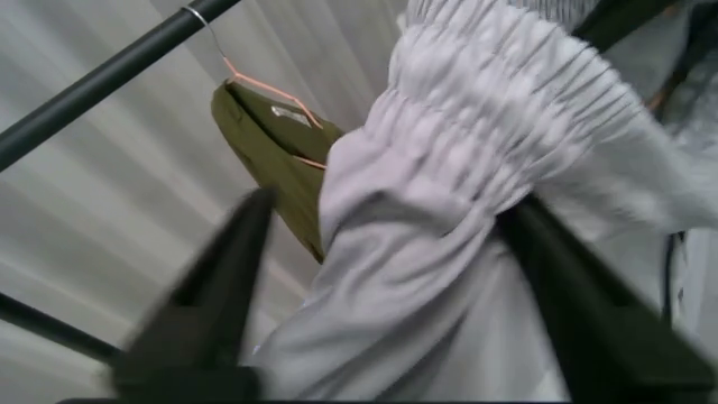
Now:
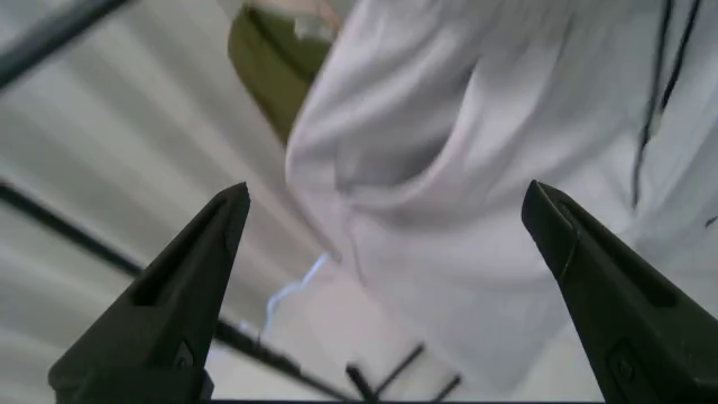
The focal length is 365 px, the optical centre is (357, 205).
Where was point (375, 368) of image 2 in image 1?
out of view
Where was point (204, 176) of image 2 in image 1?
[187, 228]
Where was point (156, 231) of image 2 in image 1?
[137, 287]
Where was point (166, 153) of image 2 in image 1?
[147, 208]
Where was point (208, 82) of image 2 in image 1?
[188, 136]
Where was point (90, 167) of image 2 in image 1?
[67, 228]
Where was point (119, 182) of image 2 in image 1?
[98, 240]
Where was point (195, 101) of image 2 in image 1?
[176, 155]
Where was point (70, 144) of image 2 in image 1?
[45, 206]
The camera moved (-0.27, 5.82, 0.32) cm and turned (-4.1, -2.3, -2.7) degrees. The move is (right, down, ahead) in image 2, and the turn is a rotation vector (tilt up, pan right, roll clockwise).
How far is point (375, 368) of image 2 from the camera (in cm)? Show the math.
Same point in image 1: out of view, so can't triangulate
Depth by eye ≈ 119.4 cm
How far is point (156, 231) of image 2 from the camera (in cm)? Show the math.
Same point in image 1: (137, 287)
Lens distortion: small
Without the rotation = (137, 287) rotated by (4.1, 2.3, 2.7) degrees = (156, 249)
Shift in y = 249 − 231 = 18 px
Pixels from centre = 249 − 205 = 44 px
Depth = (focal length × move down − pixels from centre × move ahead) / shift = (365 × 5.82 − 44 × 0.32) / 18 = (2124.3 − 14.08) / 18 = 2110.22 / 18 = 117.2 cm
